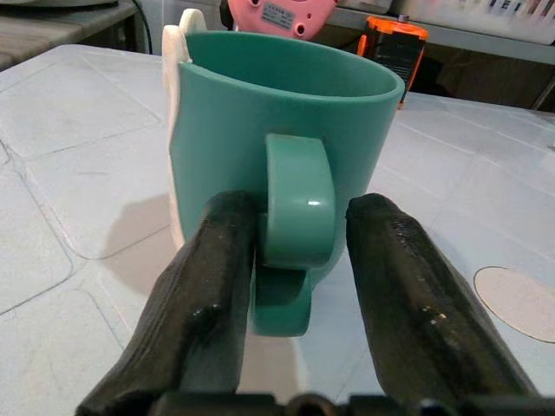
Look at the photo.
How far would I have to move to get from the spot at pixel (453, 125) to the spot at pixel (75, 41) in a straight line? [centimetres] about 50.3 cm
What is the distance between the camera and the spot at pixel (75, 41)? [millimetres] about 477 mm
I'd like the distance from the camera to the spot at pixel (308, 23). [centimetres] about 40.0 cm
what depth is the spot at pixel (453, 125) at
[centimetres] about 41.5 cm
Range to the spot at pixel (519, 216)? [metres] about 0.259 m
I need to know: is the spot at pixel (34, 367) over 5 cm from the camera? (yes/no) yes
